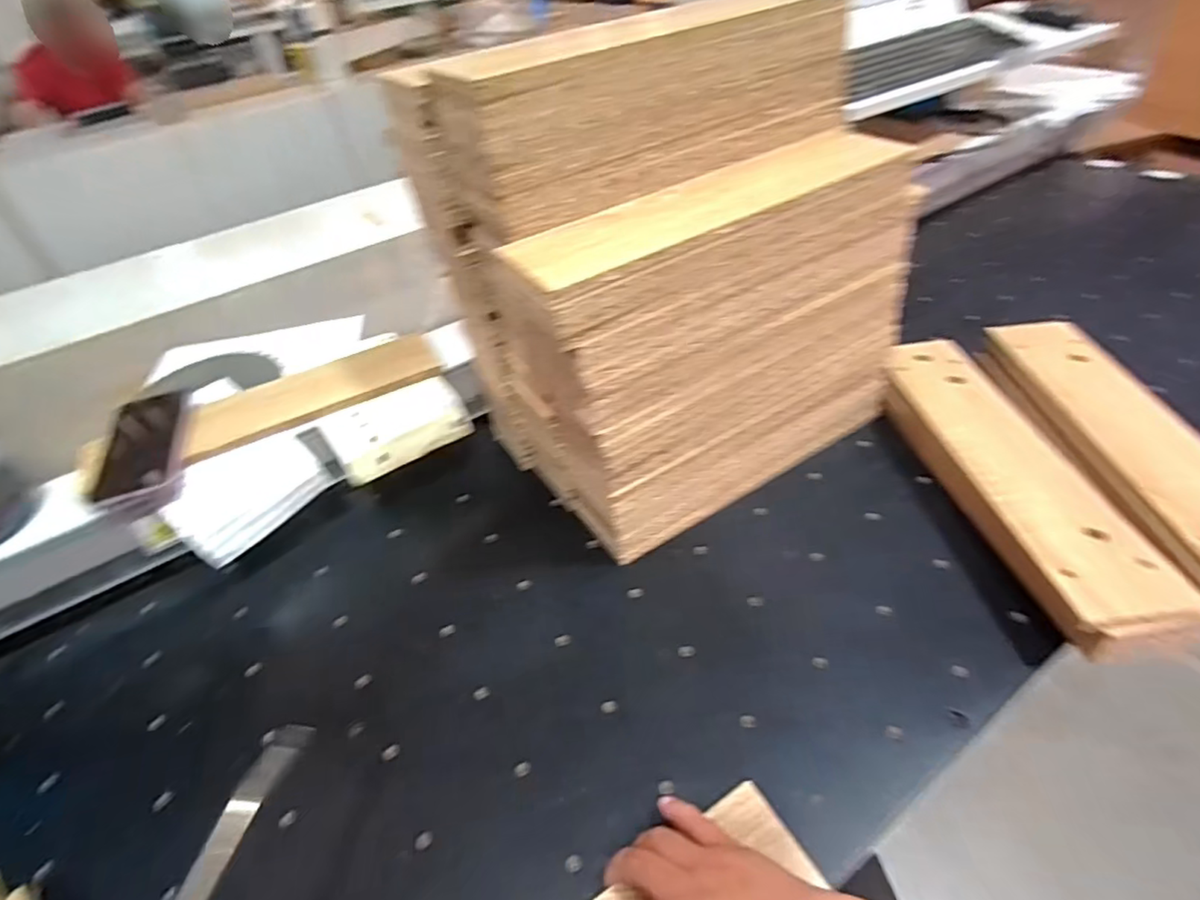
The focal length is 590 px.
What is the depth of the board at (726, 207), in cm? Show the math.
Edge pixels: (517, 274), (892, 140)
Actual size ≈ 33.0 cm
Size in the image = √((892 - 517)² + (274 - 140)²) = 398 px
Distance = focal length × actual size / size in the image = 590 × 33.0 / 398 = 48.9 cm
